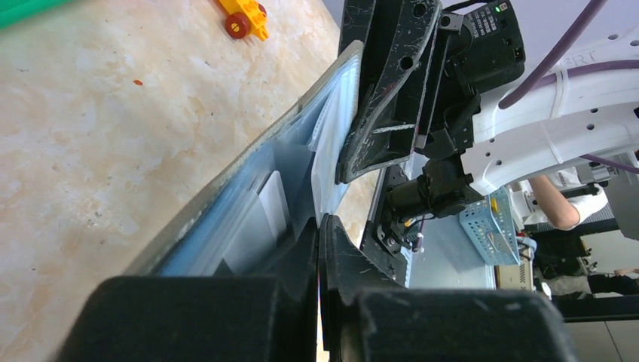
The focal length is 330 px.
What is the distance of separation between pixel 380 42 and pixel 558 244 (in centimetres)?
595.1

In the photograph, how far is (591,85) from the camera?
0.977ft

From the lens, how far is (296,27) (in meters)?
0.517

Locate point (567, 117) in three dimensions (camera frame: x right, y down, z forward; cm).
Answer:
(28.0, -7.4, 37.3)

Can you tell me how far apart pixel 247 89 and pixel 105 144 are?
7.01 inches

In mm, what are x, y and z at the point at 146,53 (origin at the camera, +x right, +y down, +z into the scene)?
(-161, -115, 290)

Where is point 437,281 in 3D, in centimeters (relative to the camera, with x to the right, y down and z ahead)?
(21.9, 19.6, 63.1)

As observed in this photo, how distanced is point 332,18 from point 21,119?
1.838ft

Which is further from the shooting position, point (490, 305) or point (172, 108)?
point (172, 108)

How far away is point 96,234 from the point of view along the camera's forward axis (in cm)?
21.7

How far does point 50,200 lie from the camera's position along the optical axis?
20.3 cm

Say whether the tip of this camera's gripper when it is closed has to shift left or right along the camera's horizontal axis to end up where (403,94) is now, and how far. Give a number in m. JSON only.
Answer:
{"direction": "right", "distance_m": 0.052}

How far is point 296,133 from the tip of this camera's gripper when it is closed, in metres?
0.046

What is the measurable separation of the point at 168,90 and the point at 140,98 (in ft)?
0.098

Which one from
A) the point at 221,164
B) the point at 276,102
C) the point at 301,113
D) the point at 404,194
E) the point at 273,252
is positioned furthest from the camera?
the point at 404,194

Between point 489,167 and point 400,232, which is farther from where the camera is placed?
point 400,232

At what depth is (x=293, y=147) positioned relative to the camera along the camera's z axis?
4.79 inches

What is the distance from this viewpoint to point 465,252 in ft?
2.692

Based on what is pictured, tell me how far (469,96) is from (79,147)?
1.058 ft

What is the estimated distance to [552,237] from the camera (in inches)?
193.97

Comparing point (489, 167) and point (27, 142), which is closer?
point (27, 142)

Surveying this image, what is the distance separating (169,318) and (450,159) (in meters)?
0.490

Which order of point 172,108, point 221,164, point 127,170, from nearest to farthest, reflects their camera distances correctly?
point 127,170, point 172,108, point 221,164

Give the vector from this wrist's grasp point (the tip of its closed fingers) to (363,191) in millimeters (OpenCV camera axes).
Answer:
(62, -3, 372)

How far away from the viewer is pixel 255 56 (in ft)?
1.351

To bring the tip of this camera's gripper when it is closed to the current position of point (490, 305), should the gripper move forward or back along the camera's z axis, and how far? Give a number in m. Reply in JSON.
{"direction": "back", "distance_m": 0.116}

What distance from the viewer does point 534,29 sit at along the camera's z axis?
0.604 meters
